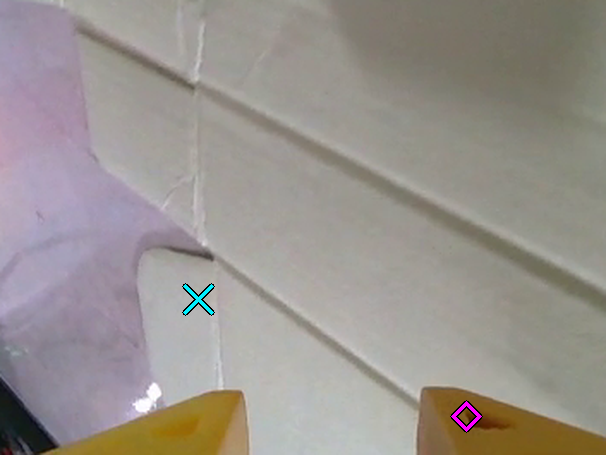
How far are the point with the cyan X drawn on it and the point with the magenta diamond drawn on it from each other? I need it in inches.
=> 3.8
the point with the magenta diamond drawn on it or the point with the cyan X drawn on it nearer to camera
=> point with the magenta diamond drawn on it
